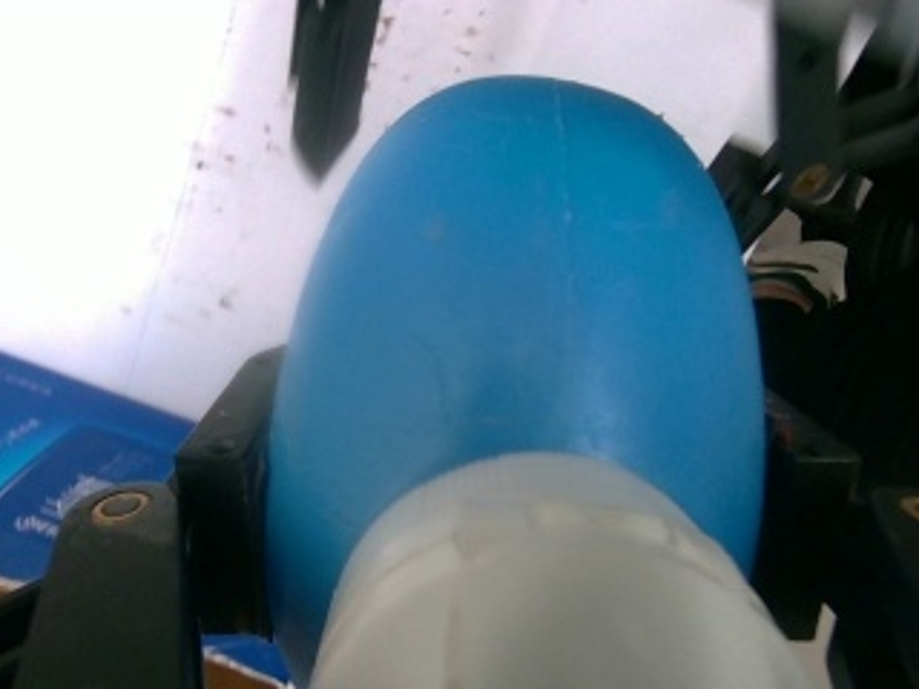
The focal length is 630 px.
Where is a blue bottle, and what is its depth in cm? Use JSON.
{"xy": [526, 311], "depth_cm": 6.9}
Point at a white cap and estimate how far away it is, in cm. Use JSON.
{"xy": [535, 578], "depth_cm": 4.9}
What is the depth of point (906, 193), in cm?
51.4
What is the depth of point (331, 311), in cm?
7.6
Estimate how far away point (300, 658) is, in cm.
7.6
